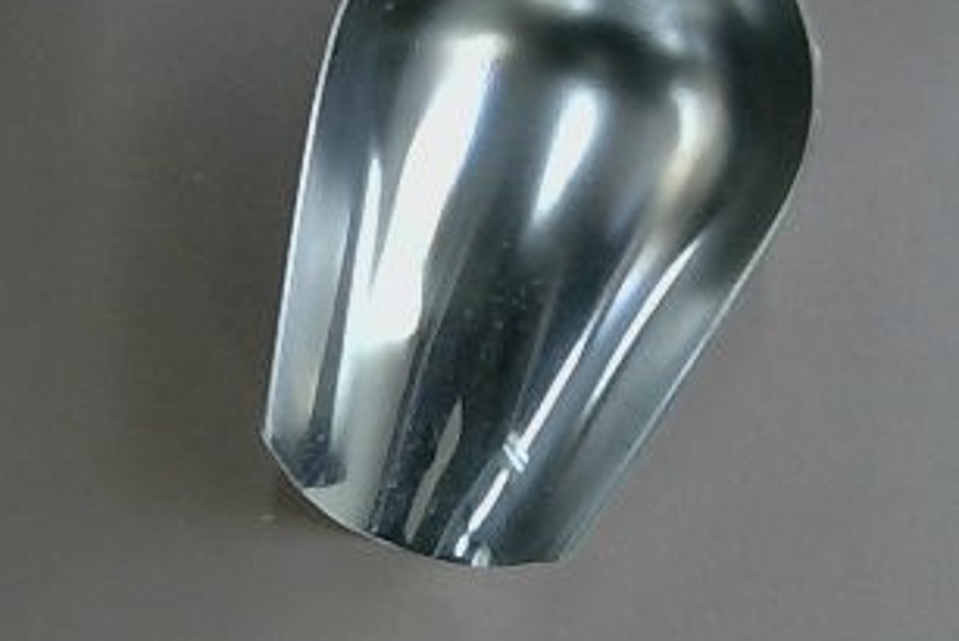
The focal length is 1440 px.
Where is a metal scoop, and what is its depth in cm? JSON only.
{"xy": [535, 229], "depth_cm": 30.3}
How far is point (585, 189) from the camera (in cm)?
30.2
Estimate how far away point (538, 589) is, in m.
0.32
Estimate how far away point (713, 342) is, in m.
0.33
